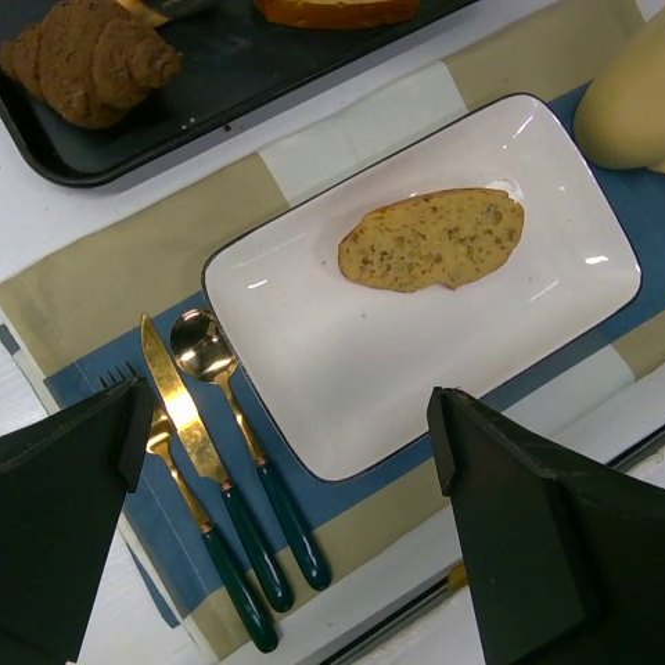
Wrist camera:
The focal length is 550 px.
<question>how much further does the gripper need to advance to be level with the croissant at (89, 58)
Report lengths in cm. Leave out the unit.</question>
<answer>21.9</answer>
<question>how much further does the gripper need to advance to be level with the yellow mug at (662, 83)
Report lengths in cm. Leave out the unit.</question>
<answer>20.4</answer>
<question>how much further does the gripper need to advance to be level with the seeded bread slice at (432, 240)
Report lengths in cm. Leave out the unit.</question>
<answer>16.5</answer>
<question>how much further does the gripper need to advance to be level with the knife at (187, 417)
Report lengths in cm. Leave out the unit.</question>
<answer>8.8</answer>
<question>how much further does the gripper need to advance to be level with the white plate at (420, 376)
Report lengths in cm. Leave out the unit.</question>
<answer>11.5</answer>
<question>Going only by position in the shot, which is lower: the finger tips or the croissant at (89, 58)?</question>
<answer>the finger tips</answer>
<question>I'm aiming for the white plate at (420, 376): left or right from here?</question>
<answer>right</answer>
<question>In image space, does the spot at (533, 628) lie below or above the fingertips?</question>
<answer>below</answer>
